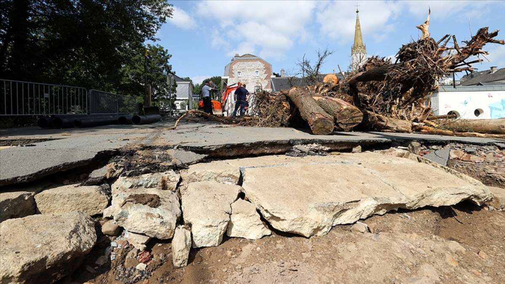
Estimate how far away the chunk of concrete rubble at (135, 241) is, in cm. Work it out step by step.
Opposite edges: (124, 233), (149, 240)
Real size ≈ 22.2 cm
Size in the image = √((149 − 124)² + (240 − 233)²) = 26 px
Focal length ≈ 260 px
Distance = focal length × real size / size in the image = 260 × 22.2 / 26 = 222.0 cm
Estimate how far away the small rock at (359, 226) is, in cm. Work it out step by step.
Opposite edges: (350, 227), (369, 230)
Real size ≈ 18.8 cm
Size in the image = √((369 − 350)² + (230 − 227)²) = 19 px
Distance = focal length × real size / size in the image = 260 × 18.8 / 19 = 257.3 cm
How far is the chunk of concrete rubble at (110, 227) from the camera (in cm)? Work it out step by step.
Opposite edges: (101, 228), (121, 228)
Real size ≈ 17.7 cm
Size in the image = 121 − 101 = 20 px
Distance = focal length × real size / size in the image = 260 × 17.7 / 20 = 230.1 cm
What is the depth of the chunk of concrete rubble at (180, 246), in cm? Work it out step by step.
Opposite edges: (184, 225), (178, 267)
Real size ≈ 34.8 cm
Size in the image = √((184 − 178)² + (267 − 225)²) = 42 px
Distance = focal length × real size / size in the image = 260 × 34.8 / 42 = 215.4 cm
